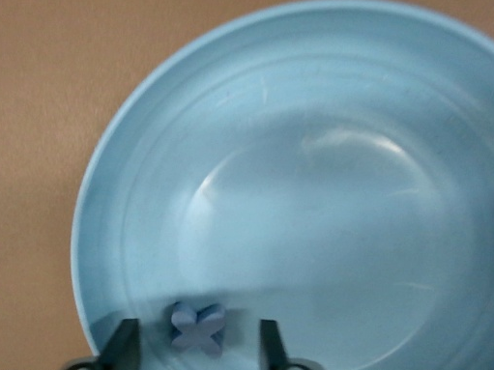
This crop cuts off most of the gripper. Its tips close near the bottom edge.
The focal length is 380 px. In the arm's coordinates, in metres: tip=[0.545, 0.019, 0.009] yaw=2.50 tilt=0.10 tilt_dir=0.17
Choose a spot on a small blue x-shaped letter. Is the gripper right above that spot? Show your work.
Small blue x-shaped letter: at (195, 329)
Where the gripper would land: (199, 346)
Gap right in the image ≈ -0.002 m
Gap up in the image ≈ 0.008 m
Image right, in the arm's axes = (cos(yaw), sin(yaw)) = (cos(2.50), sin(2.50)) = (-0.801, 0.598)
Image up, in the arm's axes = (-sin(yaw), cos(yaw)) = (-0.598, -0.801)
Move = gap right × image right + gap up × image up = -0.002 × (-0.801, 0.598) + 0.008 × (-0.598, -0.801) = (-0.003, -0.008) m
Target = tip + move = (0.545, 0.019) + (-0.003, -0.008) = (0.542, 0.011) m
Distance to move = √((-0.003)² + (-0.008)²) = 0.009 m
Lined up (within 0.02 m)? 0.009 < 0.02, so yes
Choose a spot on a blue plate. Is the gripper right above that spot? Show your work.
Blue plate: at (316, 172)
Where the gripper would land: (199, 346)
Gap right in the image ≈ 0.051 m
Gap up in the image ≈ 0.077 m
Image right, in the arm's axes = (cos(yaw), sin(yaw)) = (cos(2.50), sin(2.50)) = (-0.801, 0.598)
Image up, in the arm's axes = (-sin(yaw), cos(yaw)) = (-0.598, -0.801)
Move = gap right × image right + gap up × image up = 0.051 × (-0.801, 0.598) + 0.077 × (-0.598, -0.801) = (-0.087, -0.031) m
Target = tip + move = (0.545, 0.019) + (-0.087, -0.031) = (0.458, -0.012) m
Distance to move = √((-0.087)² + (-0.031)²) = 0.092 m
Lined up (within 0.02 m)? 0.092 ≥ 0.02, so no
